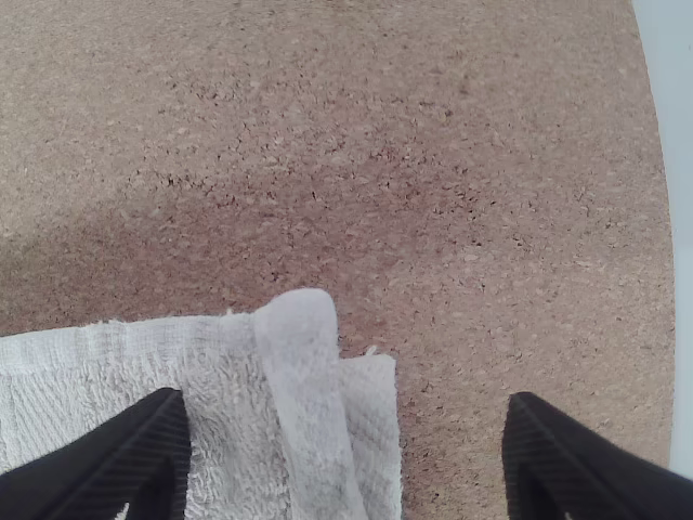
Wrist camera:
Prompt: Give me the range from the camera to pixel (178, 353).
Response: 0.130 m

Prompt: Give me the range from the camera to pixel (187, 405).
Response: 0.127 m

Prompt: Give me the range from the camera to pixel (659, 427).
Response: 0.138 m

